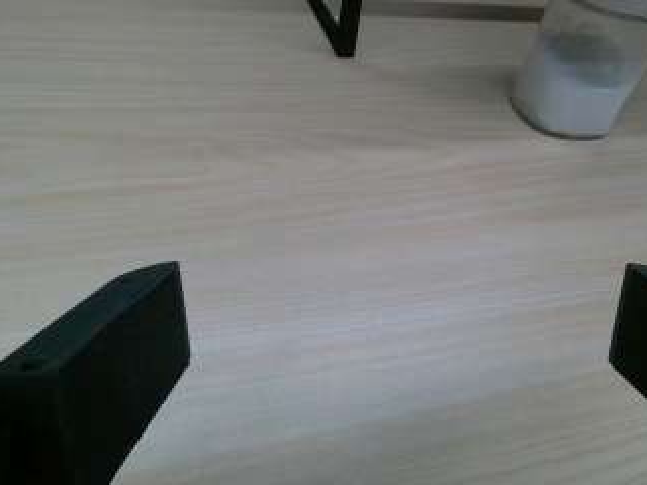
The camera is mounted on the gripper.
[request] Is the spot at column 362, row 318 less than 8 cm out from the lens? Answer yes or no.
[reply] No.
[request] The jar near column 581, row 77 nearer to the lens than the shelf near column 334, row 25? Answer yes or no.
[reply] Yes.
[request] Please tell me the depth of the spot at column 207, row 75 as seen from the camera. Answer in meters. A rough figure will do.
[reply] 0.29 m.
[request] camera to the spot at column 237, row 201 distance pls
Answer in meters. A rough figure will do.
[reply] 0.21 m.
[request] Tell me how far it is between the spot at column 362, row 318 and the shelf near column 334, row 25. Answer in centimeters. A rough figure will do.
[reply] 24 cm.
